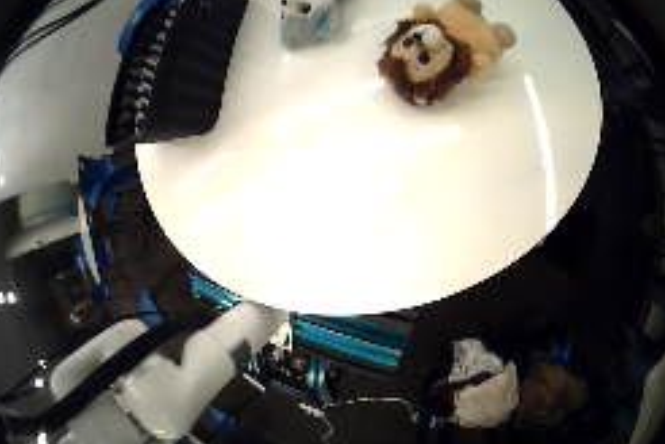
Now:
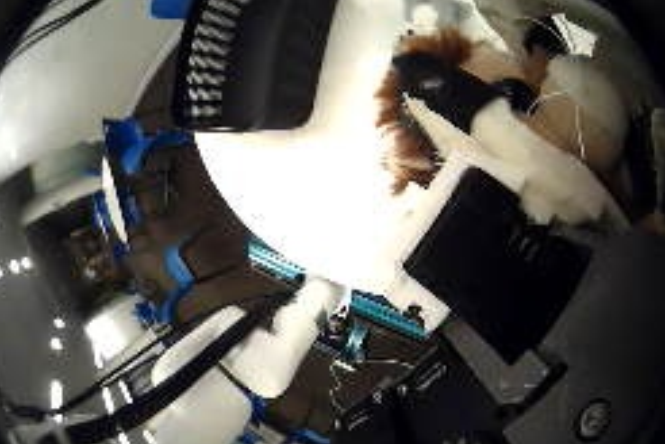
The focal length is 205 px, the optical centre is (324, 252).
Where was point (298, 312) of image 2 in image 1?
[211, 339]
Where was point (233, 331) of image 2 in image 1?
[125, 355]
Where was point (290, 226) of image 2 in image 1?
[211, 241]
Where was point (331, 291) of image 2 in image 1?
[264, 317]
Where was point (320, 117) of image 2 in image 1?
[228, 117]
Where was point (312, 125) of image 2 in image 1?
[222, 127]
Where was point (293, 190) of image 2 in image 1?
[210, 200]
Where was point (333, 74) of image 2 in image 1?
[240, 73]
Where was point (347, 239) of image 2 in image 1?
[264, 247]
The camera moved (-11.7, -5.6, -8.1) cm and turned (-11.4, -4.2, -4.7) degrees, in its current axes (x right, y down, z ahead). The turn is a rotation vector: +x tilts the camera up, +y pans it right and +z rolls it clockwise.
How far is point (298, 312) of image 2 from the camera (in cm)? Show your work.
Match in image 1: (211, 339)
Lens distortion: too large to triangulate
Depth ≈ 39.8 cm
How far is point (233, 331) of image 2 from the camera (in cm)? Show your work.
Match in image 1: (125, 355)
Lens distortion: too large to triangulate
Depth ≈ 31.4 cm
